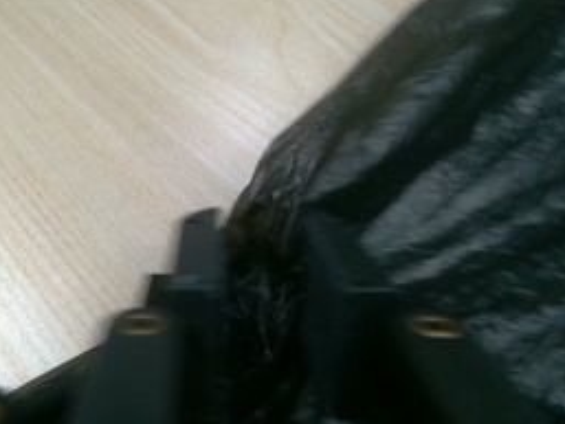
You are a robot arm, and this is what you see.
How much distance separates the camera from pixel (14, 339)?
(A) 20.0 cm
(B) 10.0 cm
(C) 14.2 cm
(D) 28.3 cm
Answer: (B)
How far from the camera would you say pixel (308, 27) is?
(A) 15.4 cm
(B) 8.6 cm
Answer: (A)
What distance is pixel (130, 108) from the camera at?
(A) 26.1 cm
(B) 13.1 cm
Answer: (B)
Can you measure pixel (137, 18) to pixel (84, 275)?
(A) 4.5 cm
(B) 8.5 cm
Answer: (B)
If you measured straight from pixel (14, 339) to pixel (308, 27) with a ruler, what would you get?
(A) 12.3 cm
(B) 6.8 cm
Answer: (A)
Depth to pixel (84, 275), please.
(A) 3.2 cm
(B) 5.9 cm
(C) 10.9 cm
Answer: (C)
